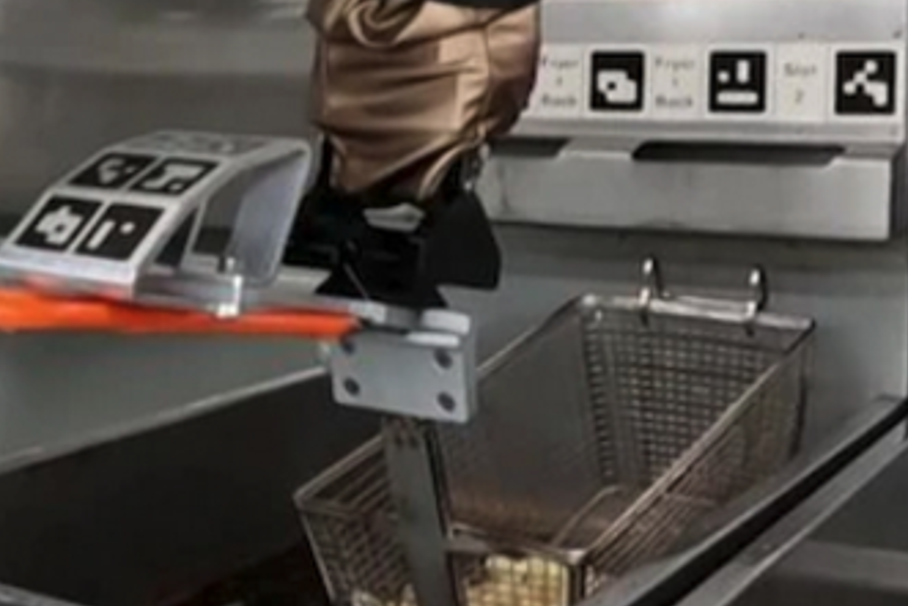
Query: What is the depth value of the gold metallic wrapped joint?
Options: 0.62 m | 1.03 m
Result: 1.03 m
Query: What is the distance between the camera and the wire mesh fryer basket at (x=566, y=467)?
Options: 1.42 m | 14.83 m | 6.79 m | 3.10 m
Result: 1.42 m
